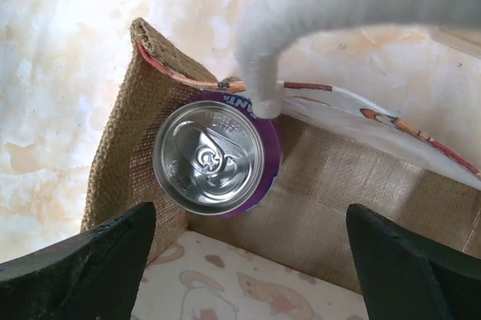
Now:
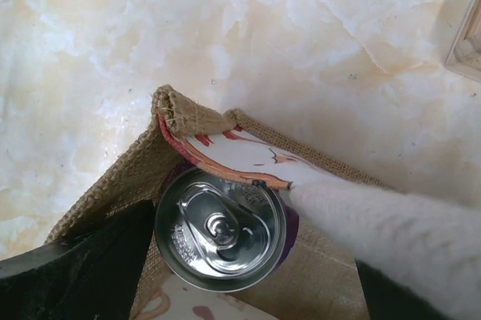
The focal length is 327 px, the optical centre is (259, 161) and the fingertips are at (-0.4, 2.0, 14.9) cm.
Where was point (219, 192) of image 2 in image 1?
[205, 128]
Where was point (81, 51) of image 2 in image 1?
[99, 22]
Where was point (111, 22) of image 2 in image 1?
out of view
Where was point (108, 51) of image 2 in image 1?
[122, 22]
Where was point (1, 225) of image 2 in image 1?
[26, 177]
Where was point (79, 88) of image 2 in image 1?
[96, 55]
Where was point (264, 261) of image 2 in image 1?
[247, 186]
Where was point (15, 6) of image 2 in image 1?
out of view
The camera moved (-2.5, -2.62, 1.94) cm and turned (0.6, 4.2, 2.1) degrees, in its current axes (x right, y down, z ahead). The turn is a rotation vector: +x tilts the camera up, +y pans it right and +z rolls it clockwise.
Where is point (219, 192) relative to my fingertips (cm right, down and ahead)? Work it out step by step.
Match in image 1: (205, 128)
Lens distortion: small
Corrected for the turn = (205, 128) rotated by (-0.6, -4.2, -2.1) degrees = (179, 133)
Parallax in y = 133 - 192 = -59 px
Pixels from centre = 133 - 161 = -28 px
Depth = (focal length * move down - pixels from centre * move ahead) / parallax = (327 * (-2.62) - (-28) * 1.94) / (-59) = (-856.74 - (-54.32)) / (-59) = -802.42 / (-59) = 13.6 cm
Right of the camera = (x - centre x) * depth / focal length = (219 - 259) * 13.6 / 327 = -1.7 cm
Down from the camera = (y - centre y) * depth / focal length = (192 - 161) * 13.6 / 327 = 1.3 cm
Offset = (right, down, depth) - fingertips = (-1.7, 1.3, 13.6) - (-0.4, 2.0, 14.9) = (-1.3, -0.7, -1.3) cm
Would the fingertips close on that exact spot? maybe
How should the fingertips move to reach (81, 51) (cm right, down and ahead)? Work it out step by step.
Match in image 1: (99, 22)
Lens distortion: small
Corrected for the turn = (99, 22) rotated by (-0.6, -4.2, -2.1) degrees = (64, 27)
Parallax in y = 27 - 51 = -24 px
Pixels from centre = 27 - 161 = -134 px
Depth = (focal length * move down - pixels from centre * move ahead) / parallax = (327 * (-2.62) - (-134) * 1.94) / (-24) = (-856.74 - (-259.96)) / (-24) = -596.78 / (-24) = 24.9 cm
Right of the camera: about -13.7 cm
Down from the camera: about -8.5 cm
Offset = (right, down, depth) - fingertips = (-13.7, -8.5, 24.9) - (-0.4, 2.0, 14.9) = (-13.3, -10.5, 10.0) cm
Would the fingertips close on that exact spot? no
